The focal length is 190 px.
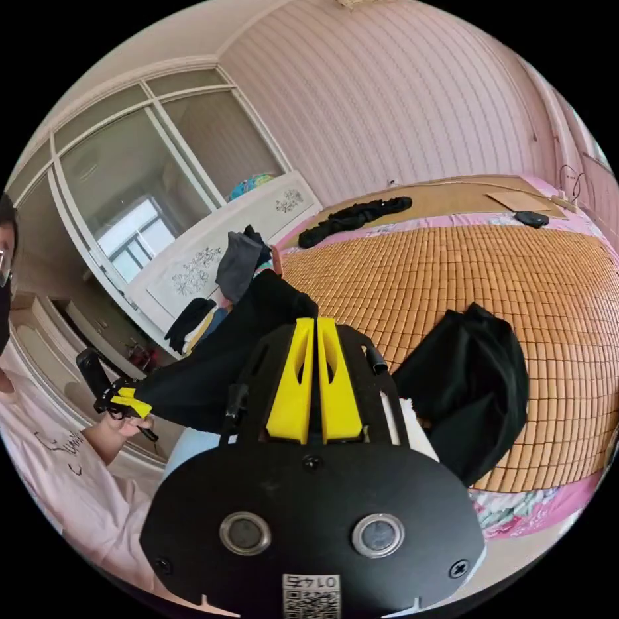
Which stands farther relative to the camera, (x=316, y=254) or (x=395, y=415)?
(x=316, y=254)

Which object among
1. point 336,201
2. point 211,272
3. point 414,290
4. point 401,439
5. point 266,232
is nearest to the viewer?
point 401,439

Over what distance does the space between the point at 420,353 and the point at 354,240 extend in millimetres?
635

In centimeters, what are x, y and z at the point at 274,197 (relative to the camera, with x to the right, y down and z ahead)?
(-28.7, -89.5, 133.0)

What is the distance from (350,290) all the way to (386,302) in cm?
13.1

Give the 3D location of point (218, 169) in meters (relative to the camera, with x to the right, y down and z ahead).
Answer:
(-1.089, -1.676, 1.703)

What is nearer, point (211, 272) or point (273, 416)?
point (273, 416)

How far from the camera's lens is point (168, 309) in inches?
35.78

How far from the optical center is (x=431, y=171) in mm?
983

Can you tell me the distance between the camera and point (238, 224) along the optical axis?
1.160 meters

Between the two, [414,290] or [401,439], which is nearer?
[401,439]

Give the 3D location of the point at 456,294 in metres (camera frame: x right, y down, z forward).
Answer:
(0.341, -0.038, 0.348)

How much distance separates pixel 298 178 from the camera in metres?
1.487

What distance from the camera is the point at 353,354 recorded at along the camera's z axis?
3.39 inches

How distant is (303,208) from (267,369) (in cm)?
172.1

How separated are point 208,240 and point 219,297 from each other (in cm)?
37.4

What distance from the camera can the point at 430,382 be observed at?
260 mm

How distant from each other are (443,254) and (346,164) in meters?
1.349

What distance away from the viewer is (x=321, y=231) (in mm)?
1020

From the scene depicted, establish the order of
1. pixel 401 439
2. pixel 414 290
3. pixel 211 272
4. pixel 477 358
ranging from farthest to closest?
1. pixel 211 272
2. pixel 414 290
3. pixel 477 358
4. pixel 401 439

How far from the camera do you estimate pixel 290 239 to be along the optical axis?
1343 mm

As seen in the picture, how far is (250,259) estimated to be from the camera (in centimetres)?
73.0

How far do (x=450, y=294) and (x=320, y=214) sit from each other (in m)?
1.440
